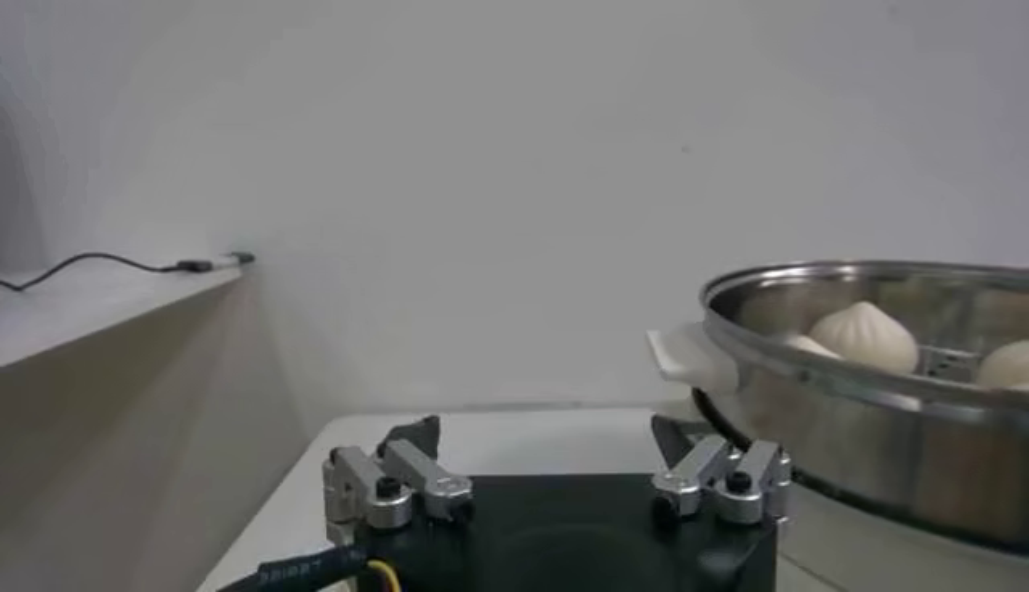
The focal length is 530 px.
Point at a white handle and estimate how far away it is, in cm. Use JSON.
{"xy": [695, 362], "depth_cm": 32.3}
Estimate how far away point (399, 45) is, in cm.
60.2
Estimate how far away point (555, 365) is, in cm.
69.7
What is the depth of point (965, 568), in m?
0.232
